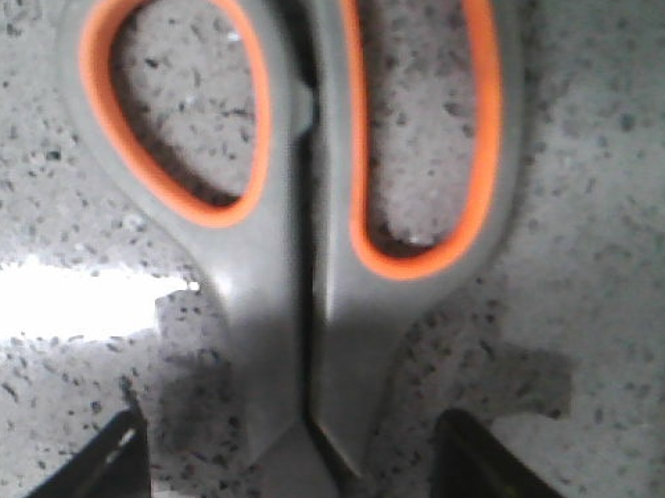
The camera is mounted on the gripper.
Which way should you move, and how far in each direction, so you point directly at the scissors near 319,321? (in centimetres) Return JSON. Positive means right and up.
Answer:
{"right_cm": 0.4, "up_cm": 2.3}
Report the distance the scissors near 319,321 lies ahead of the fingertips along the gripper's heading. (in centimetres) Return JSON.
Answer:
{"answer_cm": 1.0}
